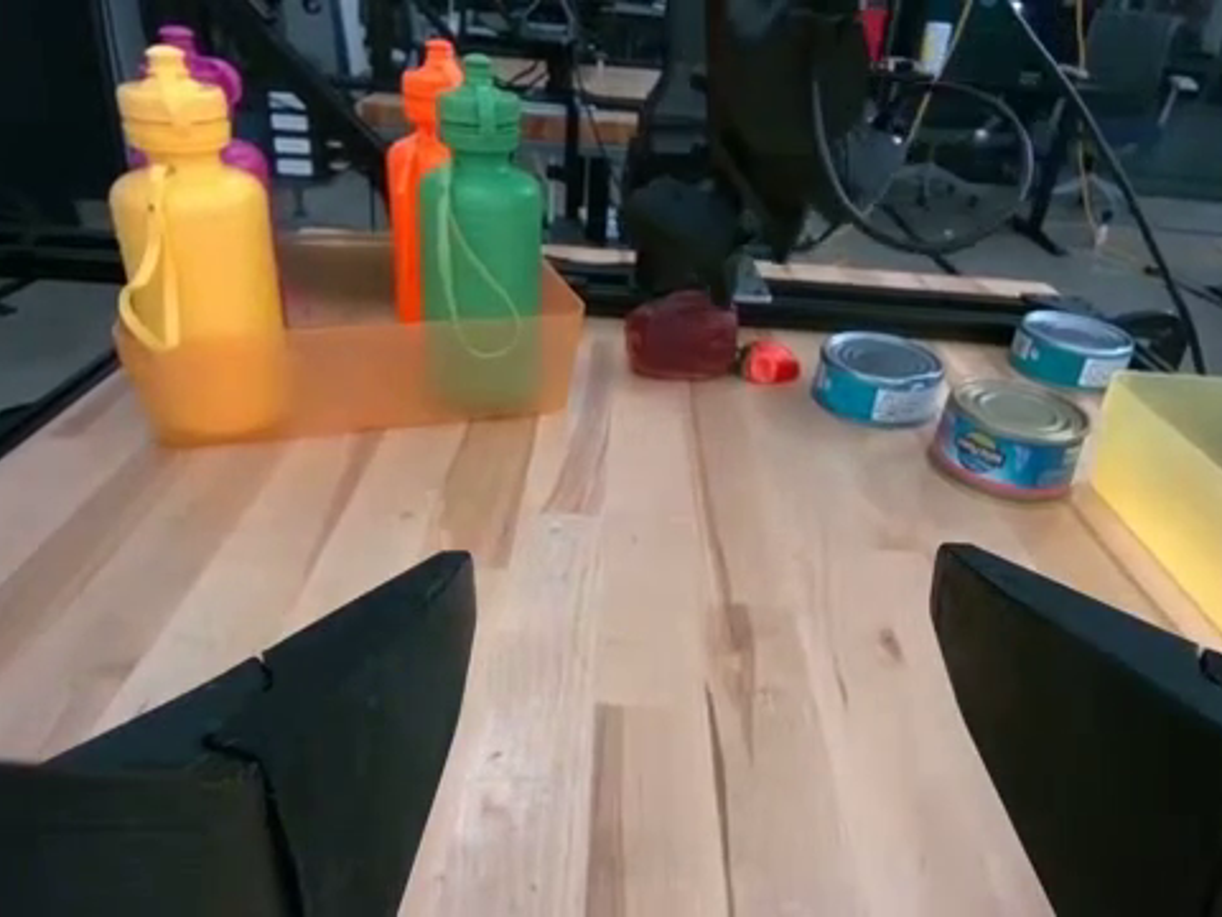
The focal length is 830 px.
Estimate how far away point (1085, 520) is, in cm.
46.2
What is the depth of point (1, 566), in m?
0.358
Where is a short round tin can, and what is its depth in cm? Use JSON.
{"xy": [879, 380], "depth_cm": 53.3}
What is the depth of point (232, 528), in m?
0.397
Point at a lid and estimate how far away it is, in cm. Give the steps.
Location: (482, 110)
Opposite edges: (479, 54), (479, 151)
Span in pixels = 151 - 54 = 97 px
True span ≈ 5.6 cm
Distance from the camera = focal length * true span / span in pixels = 830 * 5.6 / 97 = 47.9 cm
